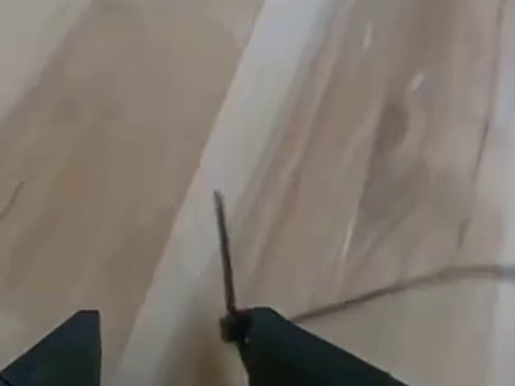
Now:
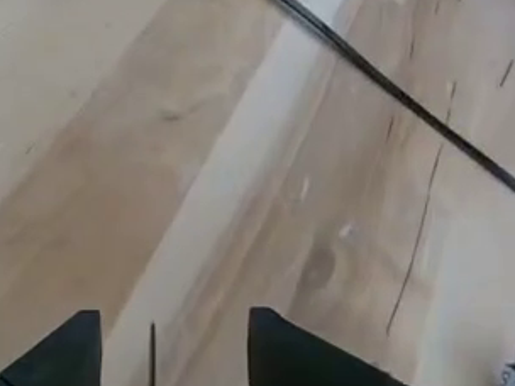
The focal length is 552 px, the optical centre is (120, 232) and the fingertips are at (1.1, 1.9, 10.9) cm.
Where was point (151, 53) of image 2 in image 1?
out of view
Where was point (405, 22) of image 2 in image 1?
out of view
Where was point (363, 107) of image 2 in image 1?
out of view
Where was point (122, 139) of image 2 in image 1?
out of view
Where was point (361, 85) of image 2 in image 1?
out of view
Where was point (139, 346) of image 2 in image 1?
[212, 221]
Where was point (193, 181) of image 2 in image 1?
[250, 36]
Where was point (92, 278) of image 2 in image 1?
[154, 150]
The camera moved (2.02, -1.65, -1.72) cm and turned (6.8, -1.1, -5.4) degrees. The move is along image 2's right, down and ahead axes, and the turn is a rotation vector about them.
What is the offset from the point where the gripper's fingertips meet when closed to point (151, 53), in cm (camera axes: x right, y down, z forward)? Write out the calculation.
Match in image 1: out of view, so can't triangulate
Depth by eye ~ 19.7 cm
Right of the camera = (x - centre x) * depth / focal length = (151 - 120) * 19.7 / 552 = 1.1 cm
Down from the camera = (y - centre y) * depth / focal length = (53 - 232) * 19.7 / 552 = -6.4 cm
Offset = (right, down, depth) - fingertips = (1.1, -6.4, 19.7) - (1.1, 1.9, 10.9) = (0.0, -8.3, 8.8) cm
Between the fingers? no
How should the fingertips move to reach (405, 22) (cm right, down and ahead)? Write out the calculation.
Match in image 1: out of view, so can't triangulate
Depth by eye ~ 24.3 cm
Right of the camera ~ 12.7 cm
Down from the camera ~ -9.3 cm
Offset = (right, down, depth) - fingertips = (12.7, -9.3, 24.3) - (1.1, 1.9, 10.9) = (11.6, -11.2, 13.4) cm
Between the fingers? no
